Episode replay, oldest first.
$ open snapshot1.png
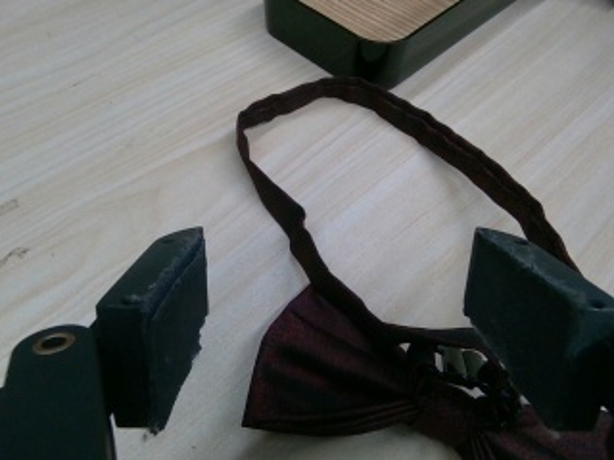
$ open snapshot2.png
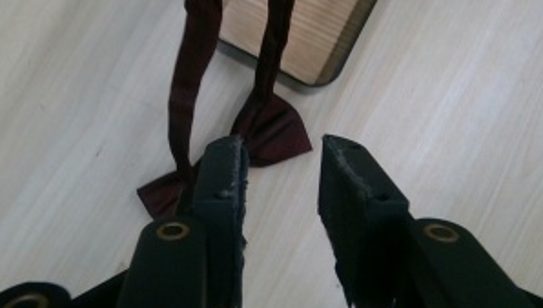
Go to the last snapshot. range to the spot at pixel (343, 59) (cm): 27
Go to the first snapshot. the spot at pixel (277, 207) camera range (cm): 18
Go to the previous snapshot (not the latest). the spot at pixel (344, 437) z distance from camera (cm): 13
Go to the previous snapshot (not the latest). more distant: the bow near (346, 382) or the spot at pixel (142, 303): bow near (346, 382)
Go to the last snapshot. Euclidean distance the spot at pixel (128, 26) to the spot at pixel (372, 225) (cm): 26
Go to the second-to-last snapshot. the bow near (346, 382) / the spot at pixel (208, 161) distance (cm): 12
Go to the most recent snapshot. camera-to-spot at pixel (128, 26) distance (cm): 28
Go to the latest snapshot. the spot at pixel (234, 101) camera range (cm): 28
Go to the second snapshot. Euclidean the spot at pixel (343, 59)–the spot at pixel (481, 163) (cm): 13
